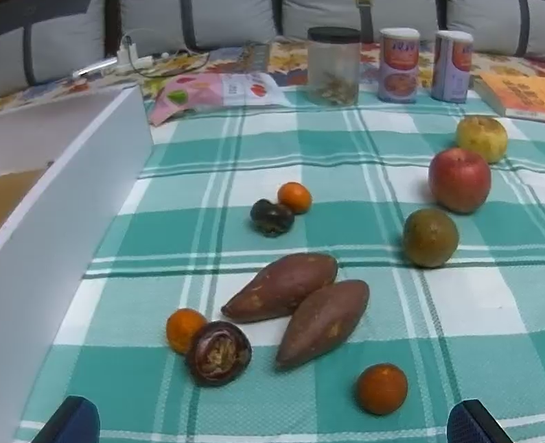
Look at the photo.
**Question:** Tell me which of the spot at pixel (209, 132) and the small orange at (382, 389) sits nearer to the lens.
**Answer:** the small orange at (382, 389)

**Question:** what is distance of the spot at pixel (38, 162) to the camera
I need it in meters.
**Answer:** around 0.542 m

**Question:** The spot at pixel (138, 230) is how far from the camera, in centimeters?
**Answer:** around 41.6 cm

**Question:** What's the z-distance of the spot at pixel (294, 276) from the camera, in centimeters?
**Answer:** around 30.2 cm

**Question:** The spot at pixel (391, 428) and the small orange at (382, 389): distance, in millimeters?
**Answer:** around 29 mm

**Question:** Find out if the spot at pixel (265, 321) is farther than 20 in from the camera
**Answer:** no

